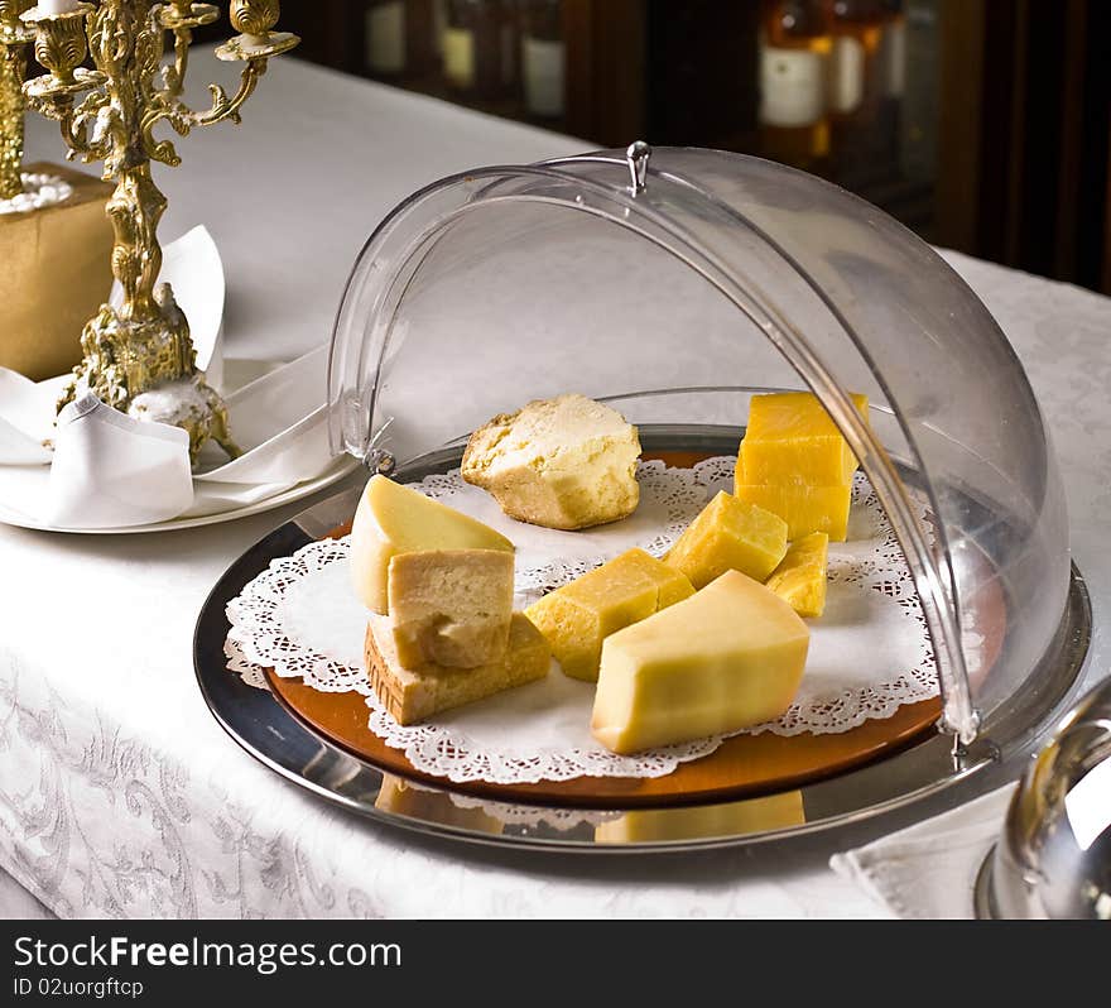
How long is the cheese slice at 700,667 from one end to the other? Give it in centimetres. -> 11.7 cm
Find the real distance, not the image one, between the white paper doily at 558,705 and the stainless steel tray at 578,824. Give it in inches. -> 4.0 in
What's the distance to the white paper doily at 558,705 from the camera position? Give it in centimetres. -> 129.7 cm
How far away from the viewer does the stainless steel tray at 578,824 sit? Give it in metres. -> 1.209 m
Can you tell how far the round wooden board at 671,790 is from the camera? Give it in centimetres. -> 122.2 cm
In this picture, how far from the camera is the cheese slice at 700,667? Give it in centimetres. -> 123.4 cm
